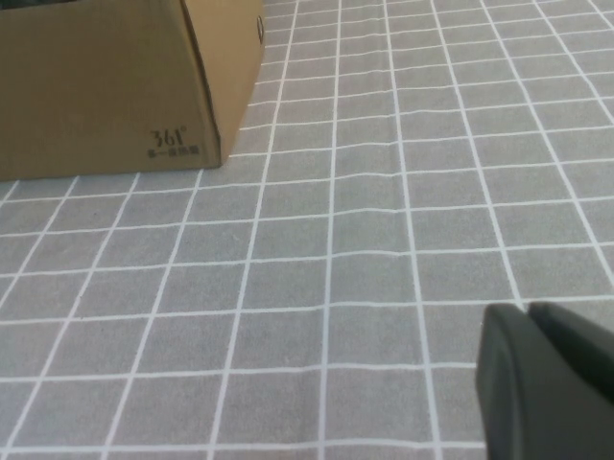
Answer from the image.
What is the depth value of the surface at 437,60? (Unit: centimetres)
~50.5cm
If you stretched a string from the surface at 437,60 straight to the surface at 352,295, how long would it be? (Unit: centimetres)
~28.5cm
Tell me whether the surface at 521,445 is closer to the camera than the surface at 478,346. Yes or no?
yes
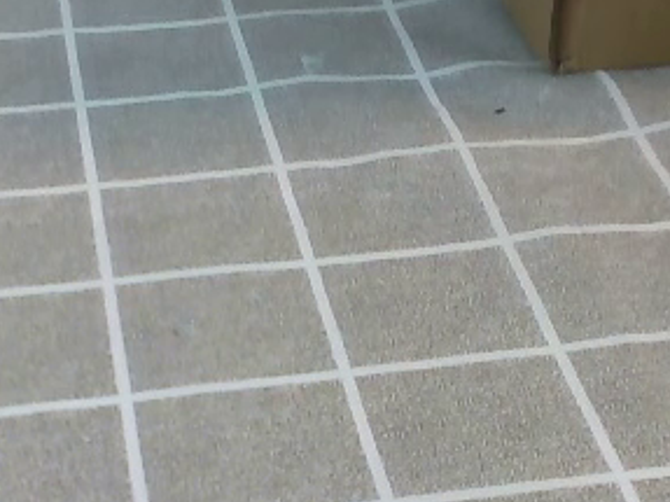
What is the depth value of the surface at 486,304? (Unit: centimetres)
~32.8cm
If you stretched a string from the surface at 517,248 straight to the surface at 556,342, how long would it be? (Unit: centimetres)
~3.4cm
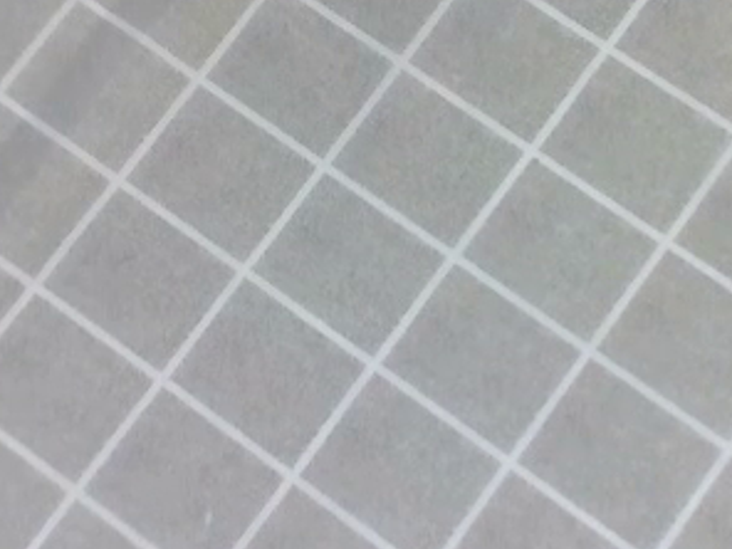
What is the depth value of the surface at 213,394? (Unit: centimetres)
~43.5cm
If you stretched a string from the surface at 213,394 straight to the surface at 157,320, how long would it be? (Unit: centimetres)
~2.8cm
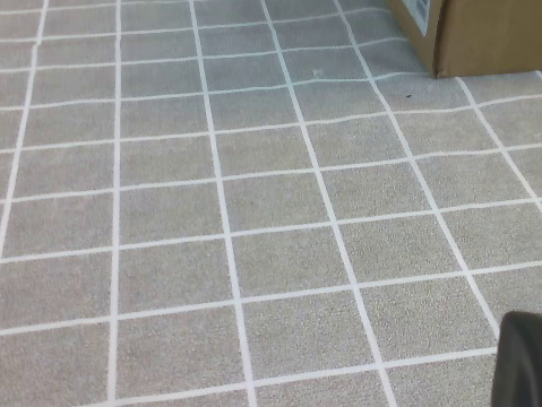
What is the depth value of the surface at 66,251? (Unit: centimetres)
~29.8cm
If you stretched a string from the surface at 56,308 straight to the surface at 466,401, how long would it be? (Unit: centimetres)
~16.0cm
